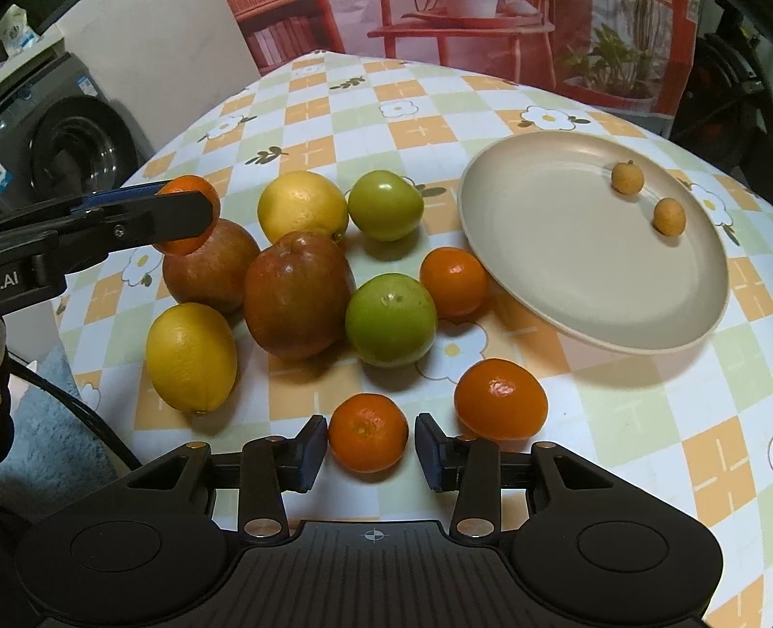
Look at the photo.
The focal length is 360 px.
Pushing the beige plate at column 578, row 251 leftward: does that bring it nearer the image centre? Yes
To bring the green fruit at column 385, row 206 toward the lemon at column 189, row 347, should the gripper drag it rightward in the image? No
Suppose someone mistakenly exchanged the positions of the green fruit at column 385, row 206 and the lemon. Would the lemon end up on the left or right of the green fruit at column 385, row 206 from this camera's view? Right
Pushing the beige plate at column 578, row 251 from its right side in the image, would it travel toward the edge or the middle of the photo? The middle
